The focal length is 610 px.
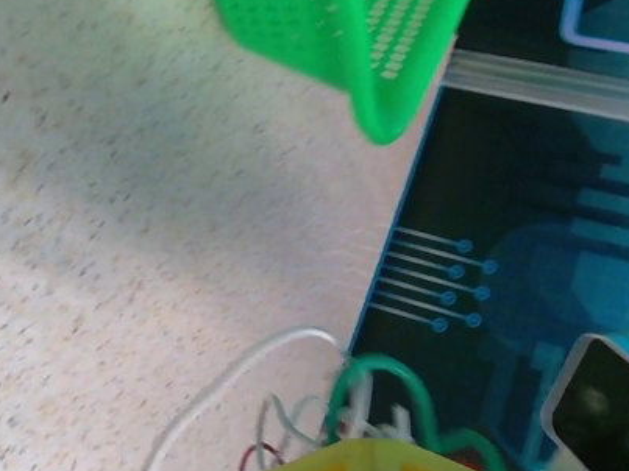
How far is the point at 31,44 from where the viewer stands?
22.4cm

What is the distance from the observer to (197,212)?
0.348 metres

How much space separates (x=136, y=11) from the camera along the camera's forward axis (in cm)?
26.6

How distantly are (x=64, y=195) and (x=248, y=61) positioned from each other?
14.9cm

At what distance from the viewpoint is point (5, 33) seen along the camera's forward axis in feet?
0.700

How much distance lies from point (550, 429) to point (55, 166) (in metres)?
0.208

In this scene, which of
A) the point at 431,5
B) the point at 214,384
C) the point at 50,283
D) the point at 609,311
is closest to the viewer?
the point at 50,283

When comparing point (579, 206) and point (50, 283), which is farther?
point (579, 206)

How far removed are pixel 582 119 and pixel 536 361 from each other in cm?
34.1

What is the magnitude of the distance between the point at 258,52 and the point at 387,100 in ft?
0.238

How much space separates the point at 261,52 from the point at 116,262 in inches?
4.97

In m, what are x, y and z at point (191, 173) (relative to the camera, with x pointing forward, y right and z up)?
(0.334, -0.065, 0.033)

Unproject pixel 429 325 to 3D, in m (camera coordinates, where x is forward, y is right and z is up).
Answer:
(0.762, 0.147, -0.114)

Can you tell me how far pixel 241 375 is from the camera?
45.9 cm

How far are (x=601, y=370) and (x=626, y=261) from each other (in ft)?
2.049

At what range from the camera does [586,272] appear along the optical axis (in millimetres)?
735

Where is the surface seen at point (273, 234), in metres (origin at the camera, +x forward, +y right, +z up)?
(0.450, -0.029, 0.000)

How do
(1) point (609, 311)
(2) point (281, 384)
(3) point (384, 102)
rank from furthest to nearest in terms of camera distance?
(1) point (609, 311) > (2) point (281, 384) > (3) point (384, 102)

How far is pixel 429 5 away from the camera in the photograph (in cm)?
37.0

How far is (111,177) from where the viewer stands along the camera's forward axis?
0.910ft

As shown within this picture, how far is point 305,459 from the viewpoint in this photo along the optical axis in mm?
82

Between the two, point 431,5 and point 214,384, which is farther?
point 214,384

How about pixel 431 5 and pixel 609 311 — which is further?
pixel 609 311
